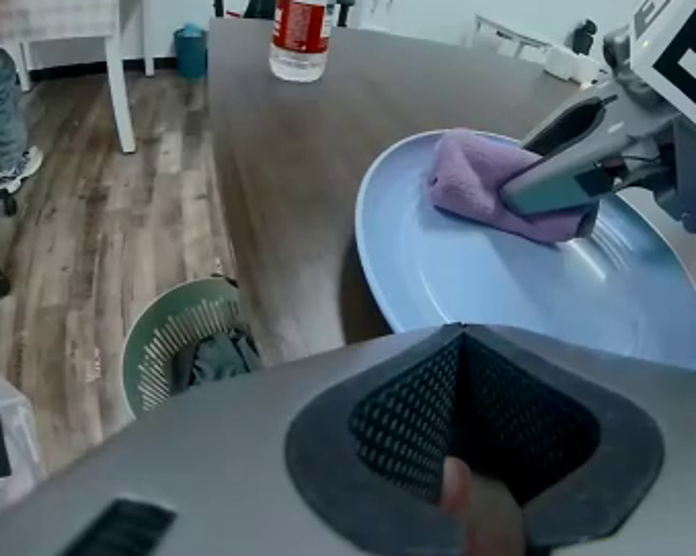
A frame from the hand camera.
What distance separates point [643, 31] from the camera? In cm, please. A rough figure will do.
7cm
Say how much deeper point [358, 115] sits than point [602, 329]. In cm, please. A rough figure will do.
13cm
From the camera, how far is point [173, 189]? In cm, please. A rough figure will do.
131cm
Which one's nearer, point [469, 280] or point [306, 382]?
Point [306, 382]
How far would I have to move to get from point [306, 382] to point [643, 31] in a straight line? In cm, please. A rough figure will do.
19cm
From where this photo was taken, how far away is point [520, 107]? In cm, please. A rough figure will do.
39cm
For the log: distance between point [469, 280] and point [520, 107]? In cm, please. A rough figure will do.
39cm
